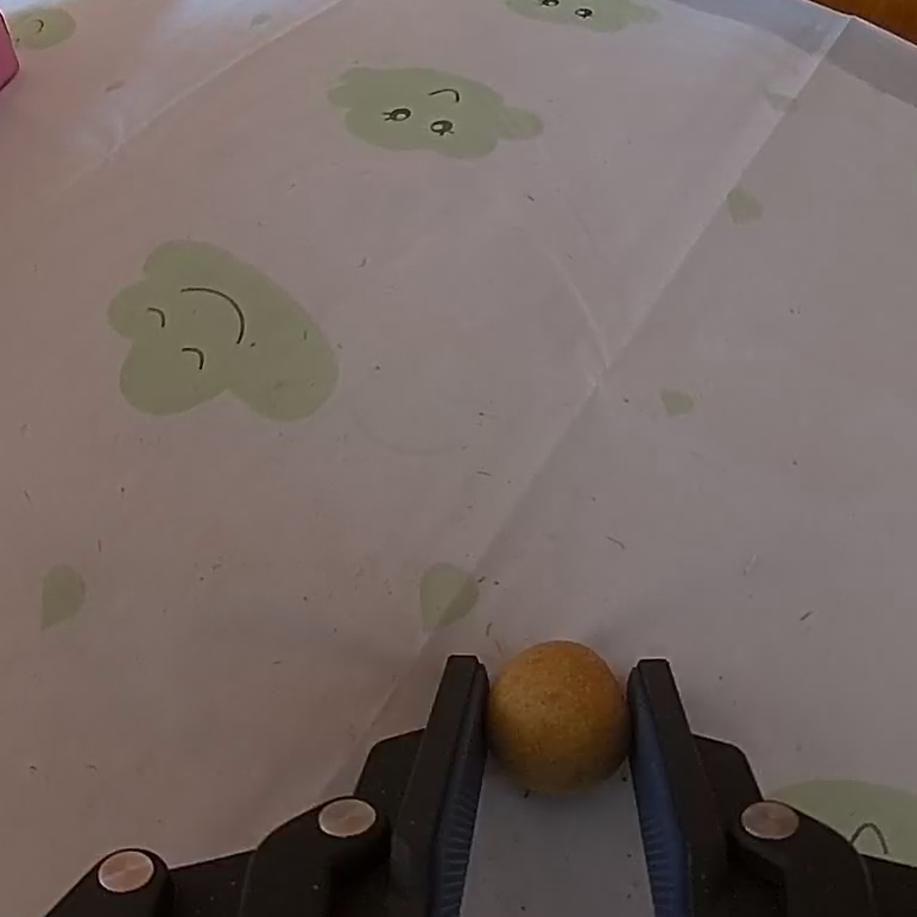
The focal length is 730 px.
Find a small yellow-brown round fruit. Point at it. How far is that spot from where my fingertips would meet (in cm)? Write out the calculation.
Where the fingertips would meet: pixel (563, 687), depth ≈ 12.9 cm
Small yellow-brown round fruit: pixel (555, 709), depth ≈ 10.9 cm
Forward = object depth - fingertip depth = 10.9 - 12.9 = -2.0 cm
Right of the fingertips ≈ -0.1 cm
Down from the fingertips ≈ -0.2 cm
Straight-line distance = √(forward² + right² + down²) = √((-2.0)² + (-0.1)² + (-0.2)²) = 2.0 cm
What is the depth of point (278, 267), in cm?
16.3
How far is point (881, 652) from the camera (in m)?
0.134
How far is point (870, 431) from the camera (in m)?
0.158
